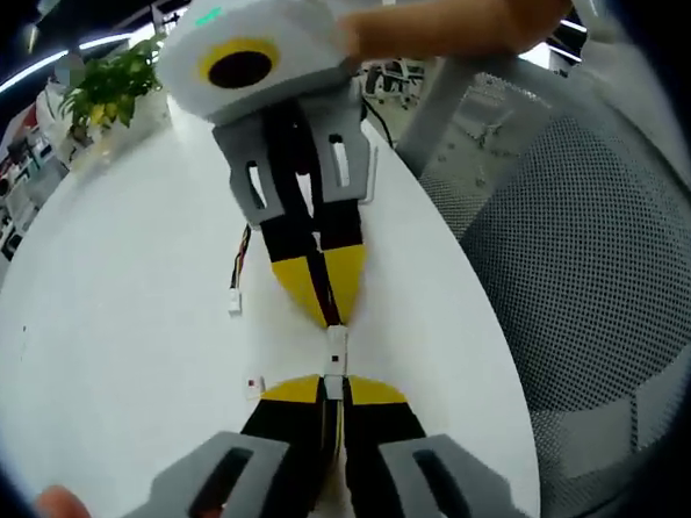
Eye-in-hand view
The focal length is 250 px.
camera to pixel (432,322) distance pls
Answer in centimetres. Around 14.7 cm.
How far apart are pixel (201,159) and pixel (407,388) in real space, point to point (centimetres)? Around 36.7 cm.
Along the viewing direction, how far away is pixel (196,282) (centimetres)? Looks like 16.4 cm.
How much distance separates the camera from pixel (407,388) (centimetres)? That's 12.2 cm.
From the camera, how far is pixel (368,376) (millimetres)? Roughly 126 mm from the viewpoint.
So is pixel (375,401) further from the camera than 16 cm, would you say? No
